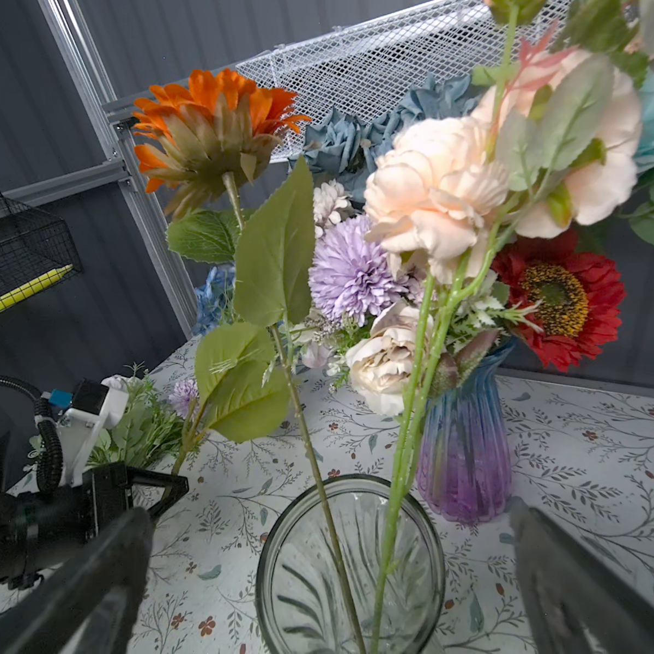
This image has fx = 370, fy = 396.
Sorting objects by depth in ascending order, with depth measured from the camera, which comes first, the green stem located at 283,350 or the purple-blue vase located at 464,473? the green stem
Does reaching the purple-blue vase located at 464,473 with the camera take a longer move than reaching the green stem located at 283,350? yes
Sweeping a vertical line from the image's left edge toward its right, would it reach the purple-blue vase located at 464,473 before the green stem located at 283,350? no
Is the purple-blue vase located at 464,473's pixel x-coordinate greater than half the image width? yes
Plotting raw top-origin pixel (x, y) centers on a standard y-up chart, which point sits nearer the chart's bottom, the purple-blue vase located at 464,473 or the green stem located at 283,350? the green stem
